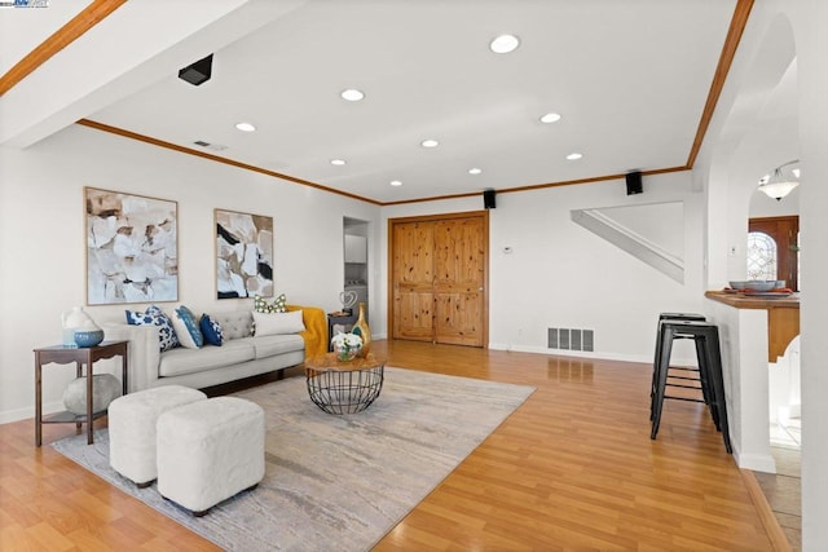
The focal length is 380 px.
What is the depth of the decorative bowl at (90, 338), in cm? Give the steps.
Opposite edges: (73, 339), (104, 336)
True size ~ 21.5 cm
Size in the image = sqrt((104 - 73)**2 + (339 - 336)**2) = 31 px
Distance = focal length * true size / size in the image = 380 * 21.5 / 31 = 263.5 cm
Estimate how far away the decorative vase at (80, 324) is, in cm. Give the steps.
Opposite edges: (62, 333), (102, 333)
True size ~ 28.8 cm
Size in the image = 102 - 62 = 40 px
Distance = focal length * true size / size in the image = 380 * 28.8 / 40 = 273.6 cm
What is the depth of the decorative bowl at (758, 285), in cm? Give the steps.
Opposite edges: (744, 285), (775, 286)
True size ~ 19.6 cm
Size in the image = sqrt((775 - 744)**2 + (286 - 285)**2) = 31 px
Distance = focal length * true size / size in the image = 380 * 19.6 / 31 = 240.3 cm
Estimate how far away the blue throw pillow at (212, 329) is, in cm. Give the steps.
Opposite edges: (208, 314), (213, 346)
True size ~ 31.3 cm
Size in the image = sqrt((213 - 208)**2 + (346 - 314)**2) = 32 px
Distance = focal length * true size / size in the image = 380 * 31.3 / 32 = 371.7 cm
